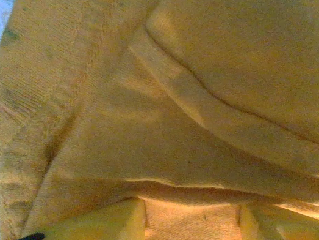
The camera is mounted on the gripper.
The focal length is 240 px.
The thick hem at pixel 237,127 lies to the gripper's right.
